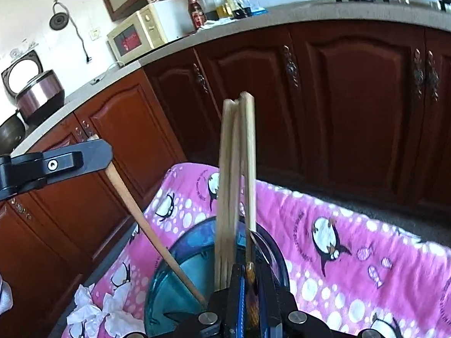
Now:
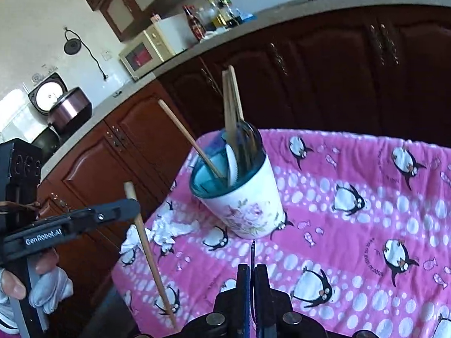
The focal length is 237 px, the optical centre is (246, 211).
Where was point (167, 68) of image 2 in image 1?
[155, 58]
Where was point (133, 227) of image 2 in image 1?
[81, 291]
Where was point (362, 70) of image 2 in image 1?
[392, 100]
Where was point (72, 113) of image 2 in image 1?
[41, 100]
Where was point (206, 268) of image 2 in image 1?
out of view
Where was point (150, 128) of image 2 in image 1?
[126, 126]
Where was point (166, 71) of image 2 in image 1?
[153, 61]
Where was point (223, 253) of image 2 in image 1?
out of view
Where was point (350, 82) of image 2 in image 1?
[374, 111]
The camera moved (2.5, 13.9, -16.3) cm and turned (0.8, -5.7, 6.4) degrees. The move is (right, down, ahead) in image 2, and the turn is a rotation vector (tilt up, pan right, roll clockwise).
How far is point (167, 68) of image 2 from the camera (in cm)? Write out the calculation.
Same point in image 1: (155, 58)
Lens distortion: too large to triangulate
Depth by eye ≈ 108.0 cm
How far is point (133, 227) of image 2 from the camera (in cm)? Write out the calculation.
Same point in image 1: (81, 291)
Lens distortion: too large to triangulate
Depth by eye ≈ 51.8 cm
